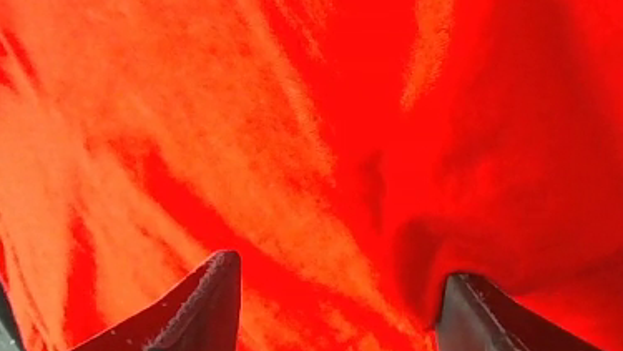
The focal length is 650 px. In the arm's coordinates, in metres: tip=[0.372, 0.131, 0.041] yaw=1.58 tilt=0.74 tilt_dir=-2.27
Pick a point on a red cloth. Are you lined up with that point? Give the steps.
Red cloth: pixel (377, 35)
Where the gripper would land if it went straight down: (386, 228)
Gap right in the picture ≈ -0.004 m
Gap up in the picture ≈ 0.048 m
Picture right, in the arm's axes = (cos(yaw), sin(yaw)) = (cos(1.58), sin(1.58)) = (-0.009, 1.000)
Picture up, in the arm's axes = (-sin(yaw), cos(yaw)) = (-1.000, -0.009)
Move = gap right × picture right + gap up × picture up = -0.004 × (-0.009, 1.000) + 0.048 × (-1.000, -0.009) = (-0.048, -0.004) m
New position = tip + move = (0.372, 0.131) + (-0.048, -0.004) = (0.324, 0.127) m
Length of the move = √((-0.048)² + (-0.004)²) = 0.048 m
Lined up (within 0.02 m)? 0.048 ≥ 0.02, so no
